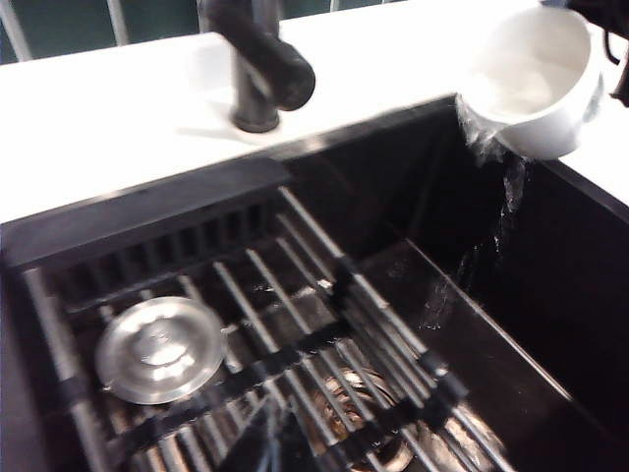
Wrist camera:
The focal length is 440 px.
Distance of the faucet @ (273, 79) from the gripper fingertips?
About 284 mm

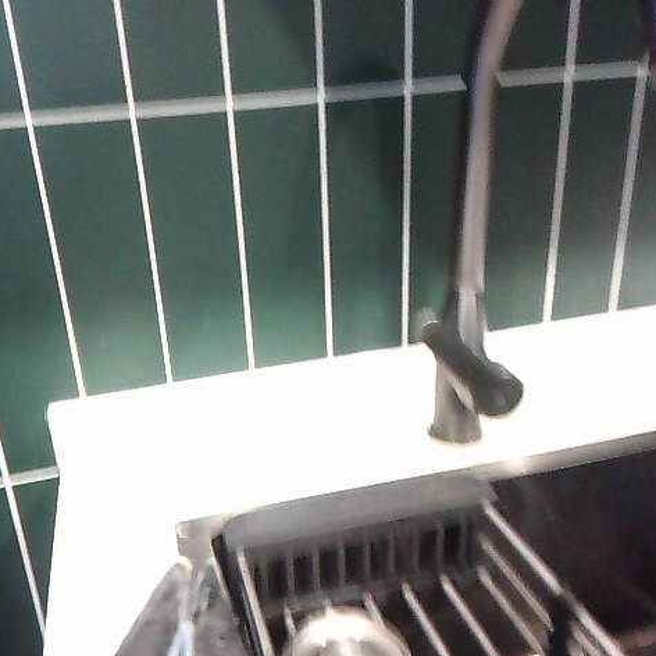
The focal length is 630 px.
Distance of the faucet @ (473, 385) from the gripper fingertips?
About 416 mm

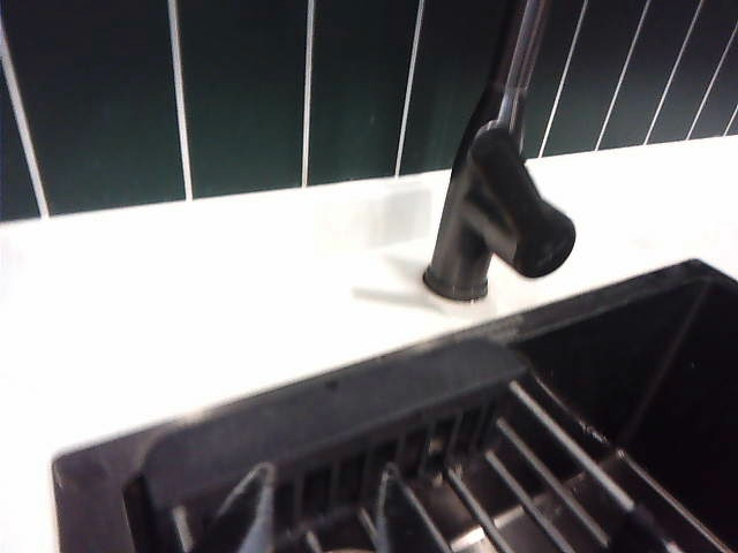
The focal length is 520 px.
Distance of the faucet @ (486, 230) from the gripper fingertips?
About 244 mm

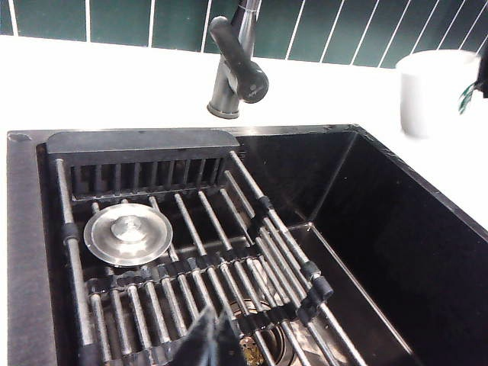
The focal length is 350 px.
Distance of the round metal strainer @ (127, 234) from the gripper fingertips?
About 282 mm

